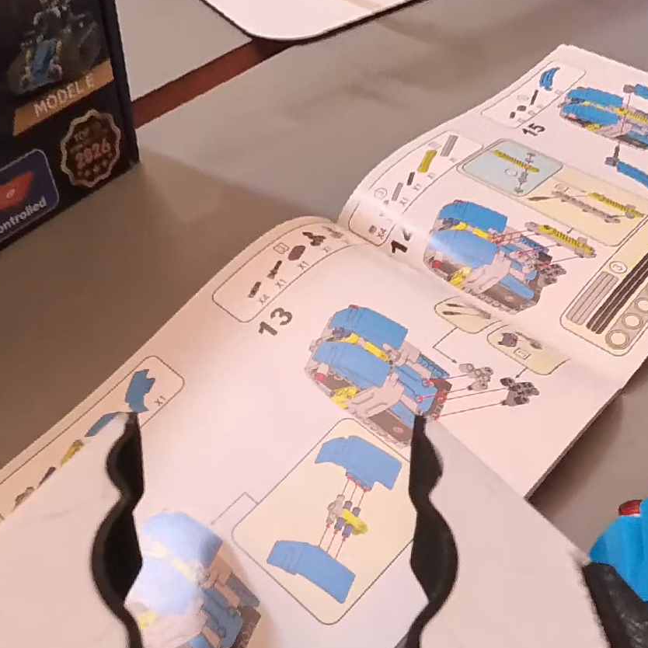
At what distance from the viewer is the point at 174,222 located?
27.9 centimetres

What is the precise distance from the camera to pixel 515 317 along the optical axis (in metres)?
0.236

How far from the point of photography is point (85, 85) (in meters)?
0.264

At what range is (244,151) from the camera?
31.3cm

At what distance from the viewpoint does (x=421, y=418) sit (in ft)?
0.455

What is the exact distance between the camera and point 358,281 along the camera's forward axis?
22.5cm

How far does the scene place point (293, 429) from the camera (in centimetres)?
19.1

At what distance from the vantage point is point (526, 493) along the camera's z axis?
17.5 cm

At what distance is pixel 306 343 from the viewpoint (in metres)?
0.209

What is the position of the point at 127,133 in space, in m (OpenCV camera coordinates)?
(-0.086, -0.076, 0.293)
